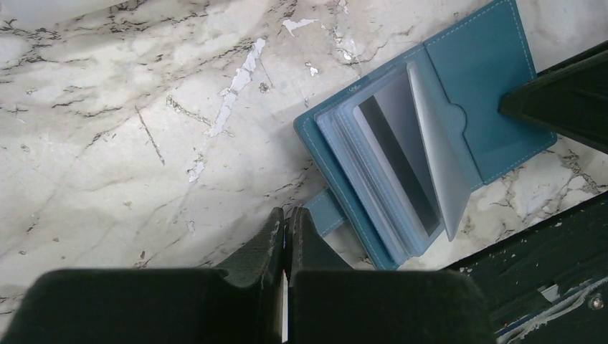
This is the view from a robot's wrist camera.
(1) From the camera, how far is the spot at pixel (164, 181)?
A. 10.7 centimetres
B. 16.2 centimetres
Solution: B.
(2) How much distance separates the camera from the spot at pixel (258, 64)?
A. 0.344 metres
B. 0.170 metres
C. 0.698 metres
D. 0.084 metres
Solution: B.
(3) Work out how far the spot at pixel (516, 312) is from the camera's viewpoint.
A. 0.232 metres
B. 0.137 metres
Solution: A.
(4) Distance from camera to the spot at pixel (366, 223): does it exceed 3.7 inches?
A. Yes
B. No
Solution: A.
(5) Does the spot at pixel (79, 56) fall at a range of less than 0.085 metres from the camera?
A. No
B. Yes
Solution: A.
